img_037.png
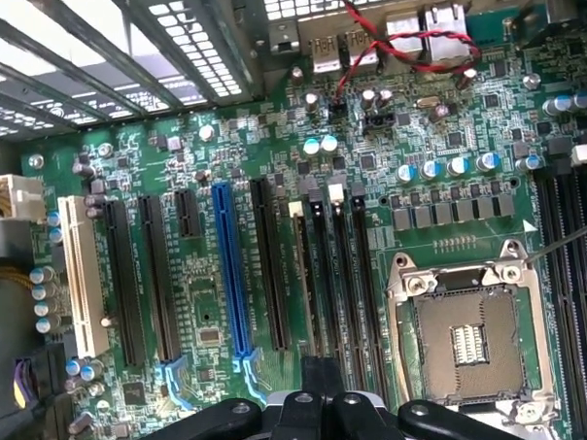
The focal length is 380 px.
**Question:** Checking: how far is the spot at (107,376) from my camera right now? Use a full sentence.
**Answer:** Measured from the camera, the spot at (107,376) is 21.2 cm away.

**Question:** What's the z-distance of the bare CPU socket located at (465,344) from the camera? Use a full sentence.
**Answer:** The bare CPU socket located at (465,344) appears at a camera distance of 19.8 cm.

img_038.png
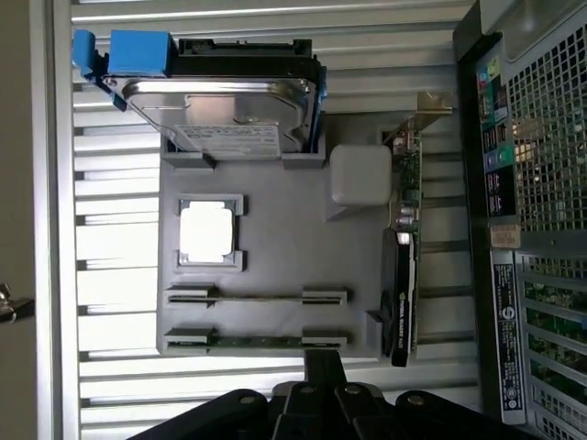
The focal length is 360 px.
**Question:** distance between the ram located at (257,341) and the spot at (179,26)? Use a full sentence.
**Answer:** The estimated distance from the spot at (179,26) to the ram located at (257,341) is 28.9 cm.

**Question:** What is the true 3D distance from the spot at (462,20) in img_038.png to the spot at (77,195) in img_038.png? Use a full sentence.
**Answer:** The distance of the spot at (462,20) in img_038.png from the spot at (77,195) in img_038.png is about 36.2 cm.

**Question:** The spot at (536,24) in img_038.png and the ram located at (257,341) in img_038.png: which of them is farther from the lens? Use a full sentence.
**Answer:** Between the spot at (536,24) in img_038.png and the ram located at (257,341) in img_038.png, the more distant from the lens is the ram located at (257,341) in img_038.png.

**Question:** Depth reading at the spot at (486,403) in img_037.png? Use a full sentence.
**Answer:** Along the camera's viewing axis, the spot at (486,403) in img_037.png is 19.6 cm out.

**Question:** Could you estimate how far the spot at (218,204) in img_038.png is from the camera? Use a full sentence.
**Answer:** The z-distance from the camera to the spot at (218,204) in img_038.png is 29.9 cm.

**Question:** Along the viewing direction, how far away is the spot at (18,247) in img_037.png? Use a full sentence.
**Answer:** From the lens, the spot at (18,247) in img_037.png is about 21.1 cm away.

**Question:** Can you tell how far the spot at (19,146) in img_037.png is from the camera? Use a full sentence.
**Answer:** Seen from the camera, the spot at (19,146) in img_037.png lies at a depth of 21.7 cm.

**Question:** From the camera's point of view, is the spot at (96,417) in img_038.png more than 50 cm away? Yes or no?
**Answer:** no

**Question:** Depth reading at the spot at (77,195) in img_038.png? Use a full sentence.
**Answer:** The camera is separated from the spot at (77,195) in img_038.png by 32.0 cm.

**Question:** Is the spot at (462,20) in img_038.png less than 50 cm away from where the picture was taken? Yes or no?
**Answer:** yes

